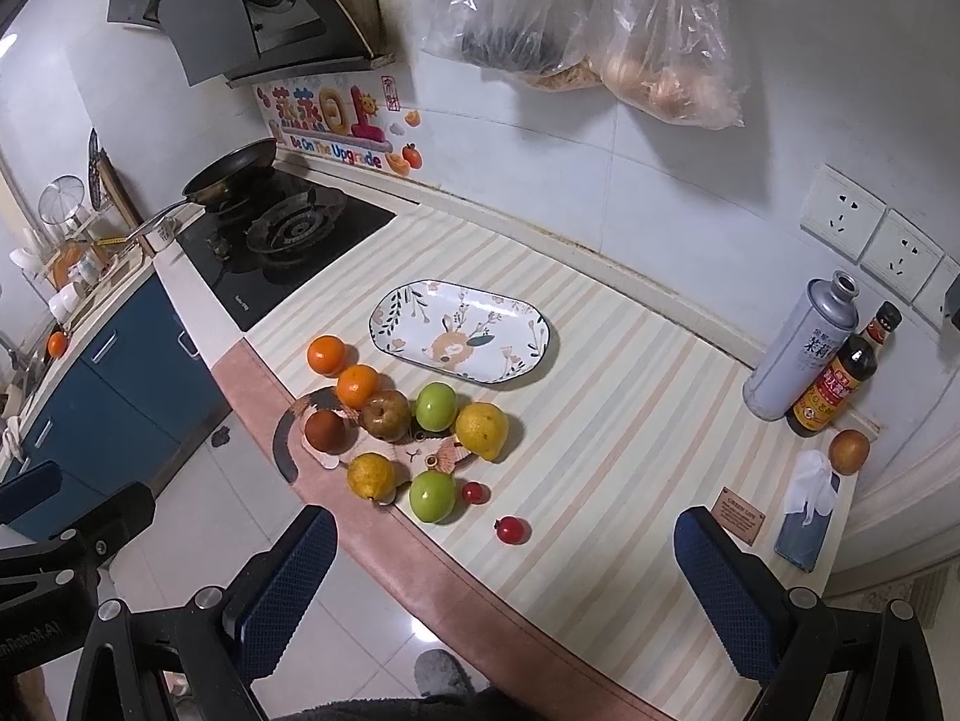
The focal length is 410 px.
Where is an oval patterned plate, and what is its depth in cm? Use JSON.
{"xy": [449, 328], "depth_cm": 62.4}
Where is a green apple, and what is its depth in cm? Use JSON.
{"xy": [434, 406], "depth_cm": 50.3}
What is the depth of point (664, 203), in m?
0.49
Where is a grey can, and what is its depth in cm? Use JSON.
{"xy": [823, 319], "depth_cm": 35.2}
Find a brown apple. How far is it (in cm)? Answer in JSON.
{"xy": [386, 412], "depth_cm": 49.4}
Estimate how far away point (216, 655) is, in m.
0.05
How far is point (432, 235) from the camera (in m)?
0.77
